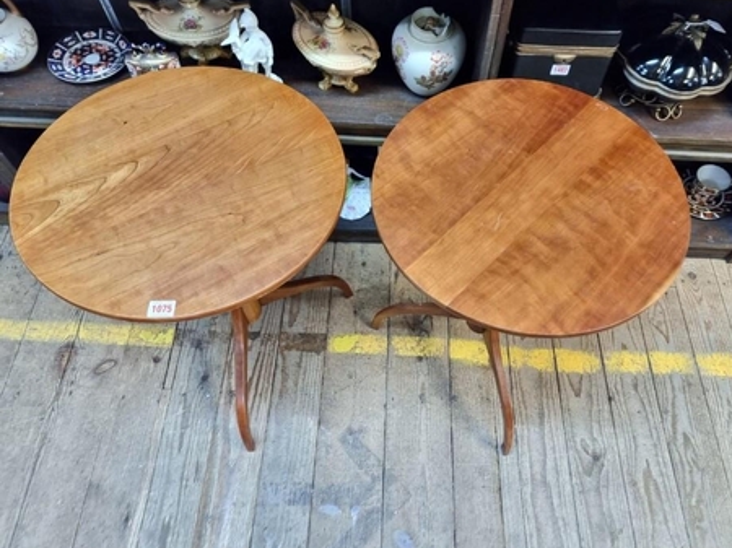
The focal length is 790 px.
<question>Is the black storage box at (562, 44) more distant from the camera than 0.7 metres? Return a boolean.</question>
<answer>true</answer>
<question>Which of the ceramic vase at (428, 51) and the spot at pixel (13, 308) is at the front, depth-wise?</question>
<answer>the ceramic vase at (428, 51)</answer>
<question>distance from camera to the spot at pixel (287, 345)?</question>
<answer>1.95 metres</answer>
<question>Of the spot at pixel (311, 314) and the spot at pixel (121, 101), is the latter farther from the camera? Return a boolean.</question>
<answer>false</answer>
